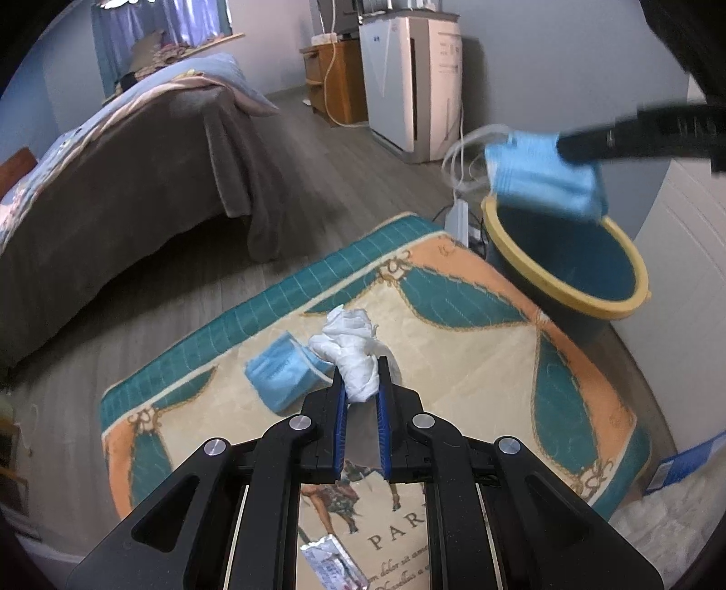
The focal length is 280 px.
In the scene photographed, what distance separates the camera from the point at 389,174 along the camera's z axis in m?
0.91

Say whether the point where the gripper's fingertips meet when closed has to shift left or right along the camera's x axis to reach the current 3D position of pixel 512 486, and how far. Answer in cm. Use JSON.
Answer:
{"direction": "right", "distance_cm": 3.5}

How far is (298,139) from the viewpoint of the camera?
126.1 centimetres

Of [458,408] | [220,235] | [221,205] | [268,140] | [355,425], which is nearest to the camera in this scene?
[355,425]

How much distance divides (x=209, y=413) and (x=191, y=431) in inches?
1.15

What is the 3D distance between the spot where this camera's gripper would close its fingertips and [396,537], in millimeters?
150

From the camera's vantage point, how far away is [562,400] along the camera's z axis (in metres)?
0.19

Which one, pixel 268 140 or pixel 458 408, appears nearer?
pixel 458 408

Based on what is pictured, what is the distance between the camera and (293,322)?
0.27m

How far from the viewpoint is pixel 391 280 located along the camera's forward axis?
0.955 feet

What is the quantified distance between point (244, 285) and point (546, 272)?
625 mm

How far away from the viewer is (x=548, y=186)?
4.74 inches

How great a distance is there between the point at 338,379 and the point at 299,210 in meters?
0.80

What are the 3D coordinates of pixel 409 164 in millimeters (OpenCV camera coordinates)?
(170, -501, 947)

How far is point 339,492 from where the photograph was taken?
0.18 metres

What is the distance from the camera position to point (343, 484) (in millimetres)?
184

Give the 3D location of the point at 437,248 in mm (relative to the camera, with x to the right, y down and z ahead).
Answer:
(87, -60, 315)

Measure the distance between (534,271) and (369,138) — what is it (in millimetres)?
1178

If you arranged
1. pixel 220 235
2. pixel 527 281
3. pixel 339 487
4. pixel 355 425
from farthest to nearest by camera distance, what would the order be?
pixel 220 235
pixel 527 281
pixel 339 487
pixel 355 425

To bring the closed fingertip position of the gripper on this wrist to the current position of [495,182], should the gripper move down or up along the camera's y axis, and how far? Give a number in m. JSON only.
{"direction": "up", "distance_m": 0.103}

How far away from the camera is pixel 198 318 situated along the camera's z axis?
592 millimetres

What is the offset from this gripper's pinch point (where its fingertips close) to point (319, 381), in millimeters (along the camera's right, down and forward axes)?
(-39, 38, 108)

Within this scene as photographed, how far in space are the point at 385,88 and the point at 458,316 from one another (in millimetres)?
980

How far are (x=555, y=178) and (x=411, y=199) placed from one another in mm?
727

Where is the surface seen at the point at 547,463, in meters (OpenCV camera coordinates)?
(0.151, 0.135, 0.162)

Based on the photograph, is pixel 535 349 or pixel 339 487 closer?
pixel 339 487

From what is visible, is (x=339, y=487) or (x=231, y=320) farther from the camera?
(x=231, y=320)
